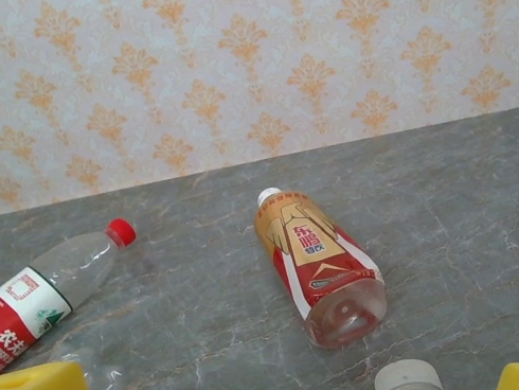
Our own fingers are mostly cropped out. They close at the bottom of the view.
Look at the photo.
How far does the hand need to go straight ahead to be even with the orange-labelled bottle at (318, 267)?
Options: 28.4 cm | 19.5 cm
19.5 cm
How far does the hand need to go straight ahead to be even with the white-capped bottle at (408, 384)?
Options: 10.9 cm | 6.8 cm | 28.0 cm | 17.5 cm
10.9 cm
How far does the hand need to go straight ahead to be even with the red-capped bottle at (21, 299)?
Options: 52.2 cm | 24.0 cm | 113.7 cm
24.0 cm
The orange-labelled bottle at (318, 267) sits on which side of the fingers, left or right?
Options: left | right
right
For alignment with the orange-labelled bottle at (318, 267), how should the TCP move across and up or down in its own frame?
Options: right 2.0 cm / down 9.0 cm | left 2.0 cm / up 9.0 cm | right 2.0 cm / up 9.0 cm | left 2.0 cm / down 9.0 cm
right 2.0 cm / down 9.0 cm
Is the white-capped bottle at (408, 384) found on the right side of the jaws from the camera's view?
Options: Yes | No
Yes
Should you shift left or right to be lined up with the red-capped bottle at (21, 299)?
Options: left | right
left
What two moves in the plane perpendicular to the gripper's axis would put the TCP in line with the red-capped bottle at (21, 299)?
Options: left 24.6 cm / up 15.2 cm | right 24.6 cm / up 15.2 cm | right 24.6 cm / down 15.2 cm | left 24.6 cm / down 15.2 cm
left 24.6 cm / down 15.2 cm
